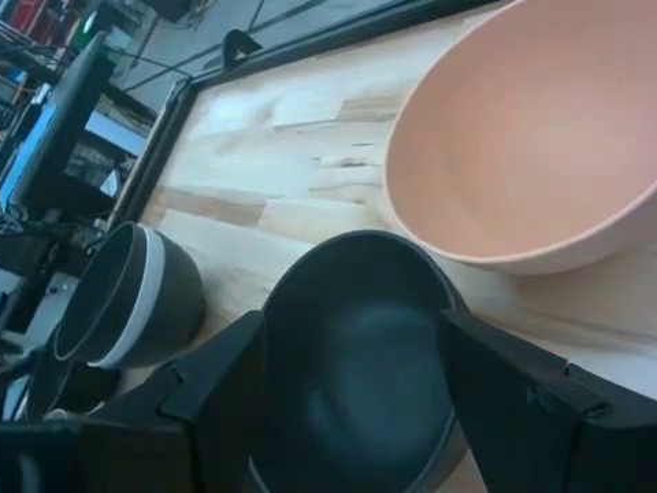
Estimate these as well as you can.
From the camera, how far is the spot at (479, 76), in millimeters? 267 millimeters from the camera.
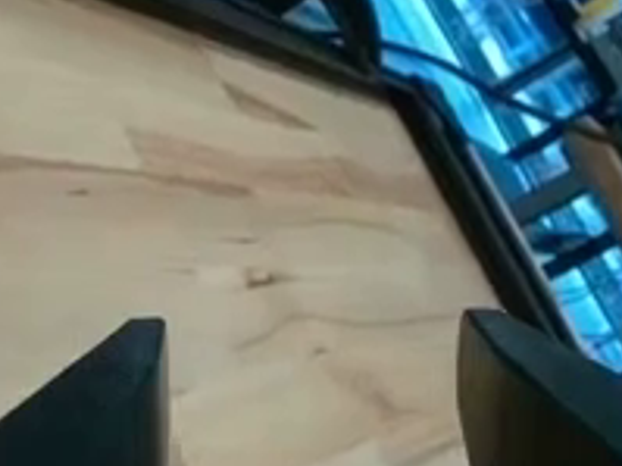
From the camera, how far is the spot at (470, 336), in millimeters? 105 millimeters from the camera.
